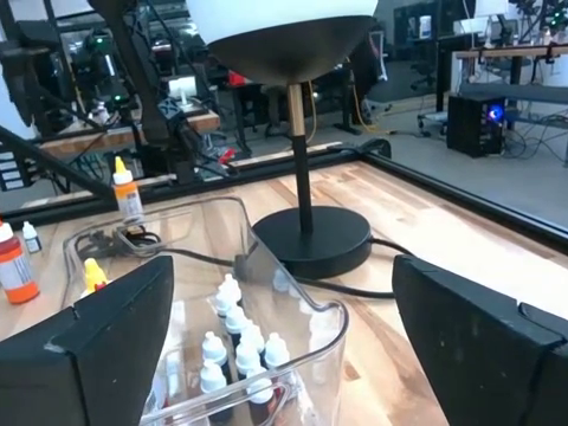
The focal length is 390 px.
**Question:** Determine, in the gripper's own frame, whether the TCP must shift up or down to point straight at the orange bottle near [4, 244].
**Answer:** down

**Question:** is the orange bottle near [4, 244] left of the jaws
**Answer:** yes

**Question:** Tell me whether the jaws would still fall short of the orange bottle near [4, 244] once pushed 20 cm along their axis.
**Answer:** yes

